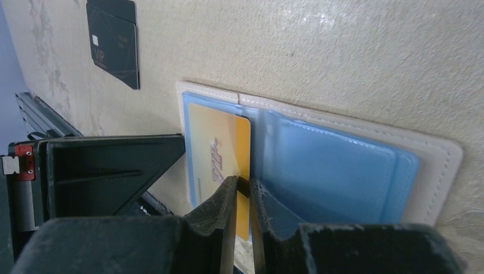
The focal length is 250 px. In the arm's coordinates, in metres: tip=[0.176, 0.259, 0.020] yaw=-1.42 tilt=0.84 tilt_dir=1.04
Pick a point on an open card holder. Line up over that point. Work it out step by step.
Open card holder: pixel (439, 154)
Going straight down, the gripper lands at: (244, 183)
Error right in the image ≈ 0.087 m
Error up in the image ≈ 0.037 m
Image right, in the arm's axes = (cos(yaw), sin(yaw)) = (cos(-1.42), sin(-1.42)) = (0.150, -0.989)
Image up, in the arm's axes = (-sin(yaw), cos(yaw)) = (0.989, 0.150)
Move = error right · image right + error up · image up = 0.087 · (0.150, -0.989) + 0.037 · (0.989, 0.150) = (0.050, -0.080) m
New position = tip + move = (0.176, 0.259) + (0.050, -0.080) = (0.226, 0.179) m
Length of the move = √(0.050² + (-0.080)²) = 0.094 m
Lined up before moving (within 0.02 m)? 0.094 ≥ 0.02, so no
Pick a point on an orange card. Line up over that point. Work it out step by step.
Orange card: pixel (214, 142)
Going straight down, the gripper lands at: (244, 183)
Error right in the image ≈ -0.026 m
Error up in the image ≈ 0.019 m
Image right, in the arm's axes = (cos(yaw), sin(yaw)) = (cos(-1.42), sin(-1.42)) = (0.150, -0.989)
Image up, in the arm's axes = (-sin(yaw), cos(yaw)) = (0.989, 0.150)
Move = error right · image right + error up · image up = -0.026 · (0.150, -0.989) + 0.019 · (0.989, 0.150) = (0.015, 0.029) m
New position = tip + move = (0.176, 0.259) + (0.015, 0.029) = (0.191, 0.288) m
Length of the move = √(0.015² + 0.029²) = 0.033 m
Lined up before moving (within 0.02 m)? 0.033 ≥ 0.02, so no
